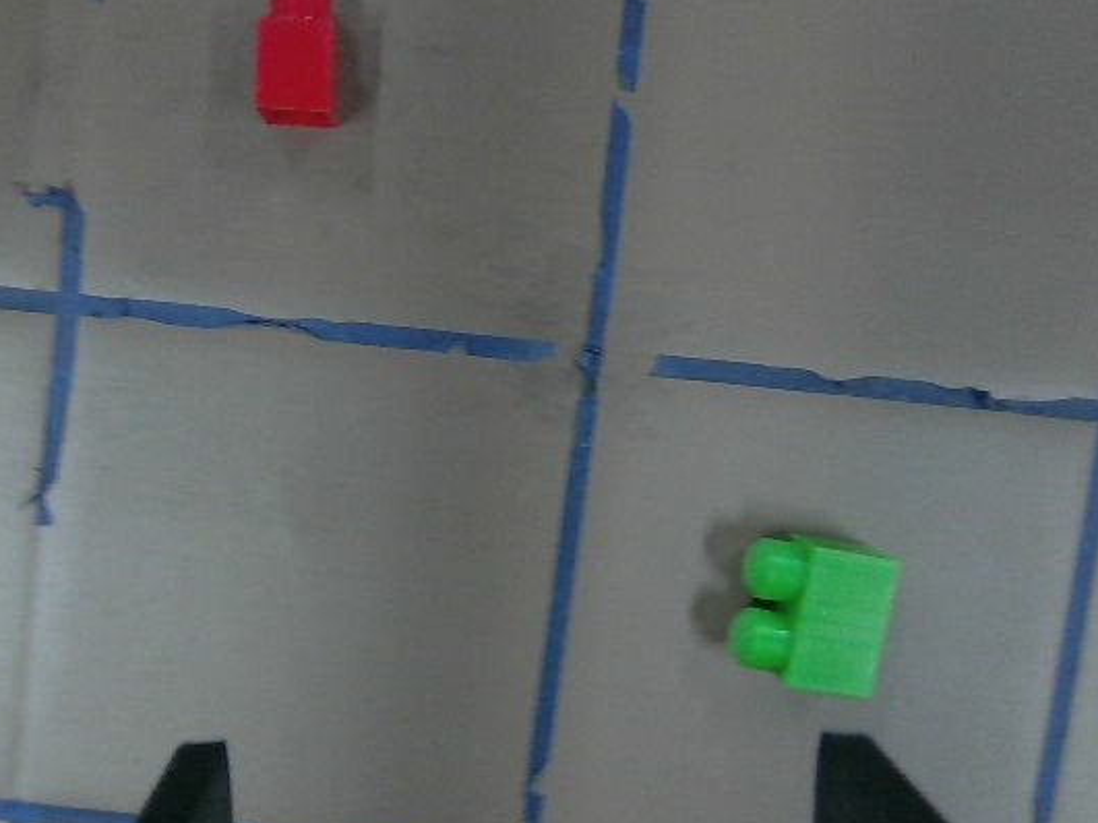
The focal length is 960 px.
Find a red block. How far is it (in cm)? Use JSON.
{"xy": [298, 32], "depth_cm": 39.5}
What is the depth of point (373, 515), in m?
0.443
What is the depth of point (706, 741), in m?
0.452
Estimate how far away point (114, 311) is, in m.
0.436
